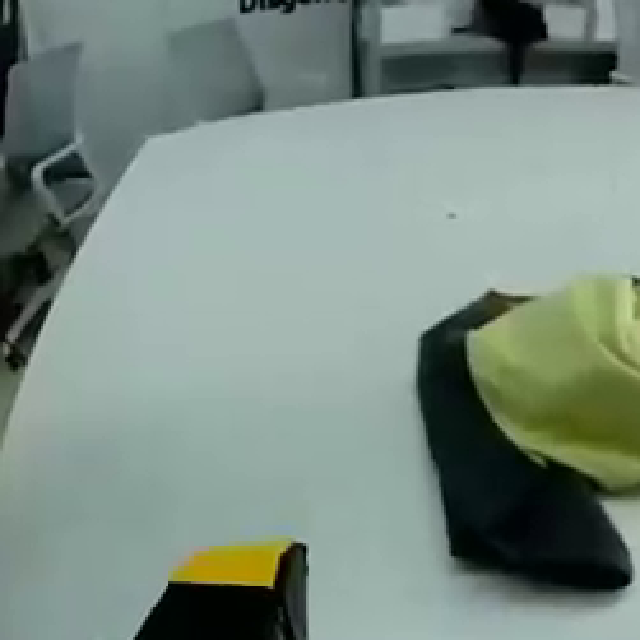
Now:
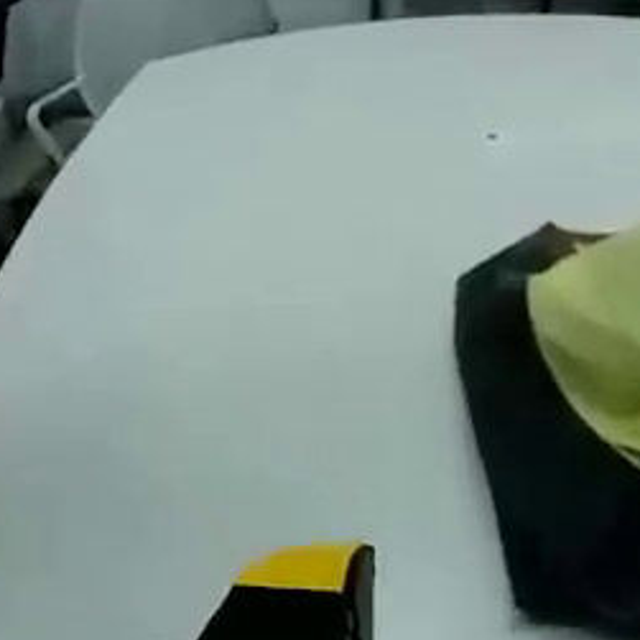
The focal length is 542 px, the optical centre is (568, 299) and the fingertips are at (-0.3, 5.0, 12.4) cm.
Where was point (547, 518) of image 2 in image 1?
[478, 503]
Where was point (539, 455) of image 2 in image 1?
[472, 459]
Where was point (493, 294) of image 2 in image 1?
[443, 346]
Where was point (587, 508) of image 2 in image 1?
[505, 495]
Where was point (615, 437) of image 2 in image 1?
[527, 445]
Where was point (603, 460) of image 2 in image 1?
[517, 461]
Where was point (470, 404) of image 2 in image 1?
[426, 425]
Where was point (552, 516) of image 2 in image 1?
[481, 502]
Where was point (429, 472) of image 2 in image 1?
[397, 473]
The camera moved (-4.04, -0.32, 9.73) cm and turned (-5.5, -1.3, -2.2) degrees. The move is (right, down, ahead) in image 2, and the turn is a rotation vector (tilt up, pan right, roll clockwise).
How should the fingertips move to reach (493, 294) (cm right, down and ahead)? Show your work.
In image 1: (443, 346)
Lens distortion: too large to triangulate
Depth by eye ≈ 29.0 cm
Right of the camera = (x − centre x) × depth ÷ focal length = (493 − 568) × 29.0 ÷ 542 = -4.0 cm
Down from the camera = (y − centre y) × depth ÷ focal length = (294 − 299) × 29.0 ÷ 542 = -0.3 cm
Offset = (right, down, depth) − fingertips = (-4.0, -0.3, 29.0) − (-0.3, 5.0, 12.4) = (-3.7, -5.3, 16.6) cm
Between the fingers? no
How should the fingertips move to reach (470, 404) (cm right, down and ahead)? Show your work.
In image 1: (426, 425)
Lens distortion: too large to triangulate
Depth by eye ≈ 24.5 cm
Right of the camera ≈ -4.6 cm
Down from the camera ≈ 4.8 cm
Offset = (right, down, depth) − fingertips = (-4.6, 4.8, 24.5) − (-0.3, 5.0, 12.4) = (-4.3, -0.2, 12.1) cm
Between the fingers? no
